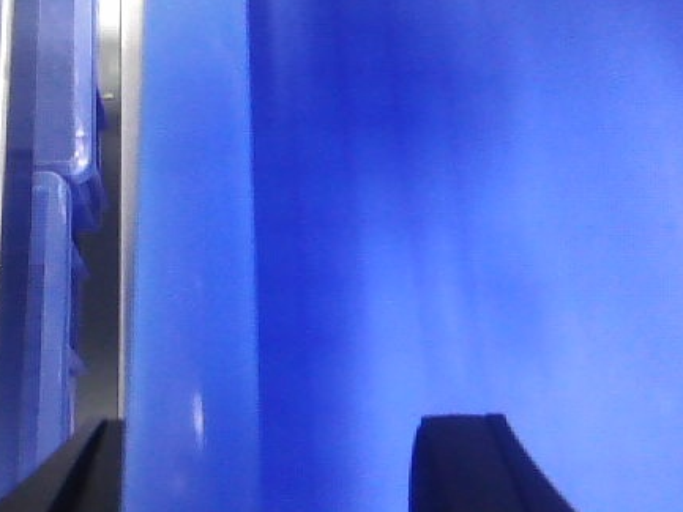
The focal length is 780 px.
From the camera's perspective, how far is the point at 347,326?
0.839 ft

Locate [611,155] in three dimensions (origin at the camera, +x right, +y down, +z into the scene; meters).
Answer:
(0.099, -0.037, 0.295)

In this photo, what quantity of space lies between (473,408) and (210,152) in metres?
0.16

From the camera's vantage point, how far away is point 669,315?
28.1 centimetres

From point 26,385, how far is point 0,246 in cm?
4.7

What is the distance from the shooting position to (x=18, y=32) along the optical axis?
11.29 inches

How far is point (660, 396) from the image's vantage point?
10.52 inches

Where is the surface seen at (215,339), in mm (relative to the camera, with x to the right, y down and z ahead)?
(-18, 12, 107)

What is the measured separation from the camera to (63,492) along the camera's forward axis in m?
0.09

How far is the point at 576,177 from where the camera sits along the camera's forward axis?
0.29 metres

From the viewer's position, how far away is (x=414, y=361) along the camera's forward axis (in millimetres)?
253

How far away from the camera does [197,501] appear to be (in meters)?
0.09

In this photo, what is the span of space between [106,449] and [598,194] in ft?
0.75

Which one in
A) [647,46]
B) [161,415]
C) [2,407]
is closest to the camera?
[161,415]

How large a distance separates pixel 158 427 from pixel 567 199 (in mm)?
220

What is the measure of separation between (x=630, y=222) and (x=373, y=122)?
0.325 ft

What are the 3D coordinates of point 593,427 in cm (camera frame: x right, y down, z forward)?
(7.8, 5.3, 25.0)

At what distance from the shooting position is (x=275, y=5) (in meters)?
0.31

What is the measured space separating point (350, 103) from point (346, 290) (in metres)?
0.08

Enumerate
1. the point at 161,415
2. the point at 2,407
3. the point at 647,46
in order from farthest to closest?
1. the point at 647,46
2. the point at 2,407
3. the point at 161,415

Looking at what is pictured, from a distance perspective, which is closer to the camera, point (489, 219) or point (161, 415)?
point (161, 415)

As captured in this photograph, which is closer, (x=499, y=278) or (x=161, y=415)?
(x=161, y=415)
